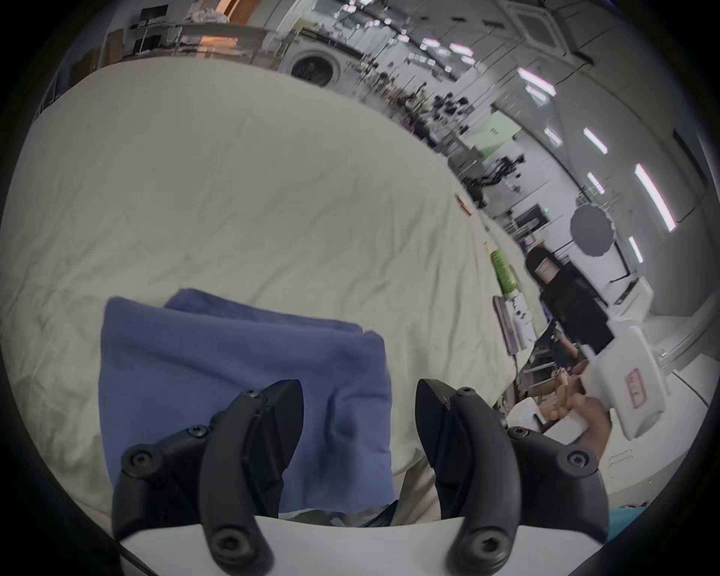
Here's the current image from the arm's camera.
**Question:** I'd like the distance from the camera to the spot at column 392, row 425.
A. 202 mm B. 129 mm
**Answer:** A.

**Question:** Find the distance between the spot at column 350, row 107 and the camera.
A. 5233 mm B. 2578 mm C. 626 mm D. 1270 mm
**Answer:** C.

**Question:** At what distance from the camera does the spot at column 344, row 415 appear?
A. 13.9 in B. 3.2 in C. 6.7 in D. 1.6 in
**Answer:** C.

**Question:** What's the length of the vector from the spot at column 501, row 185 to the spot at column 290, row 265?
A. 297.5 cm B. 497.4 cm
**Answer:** B.

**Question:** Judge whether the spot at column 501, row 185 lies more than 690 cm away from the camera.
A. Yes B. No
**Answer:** B.

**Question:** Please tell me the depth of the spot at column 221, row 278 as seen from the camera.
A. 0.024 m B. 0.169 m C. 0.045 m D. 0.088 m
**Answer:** B.

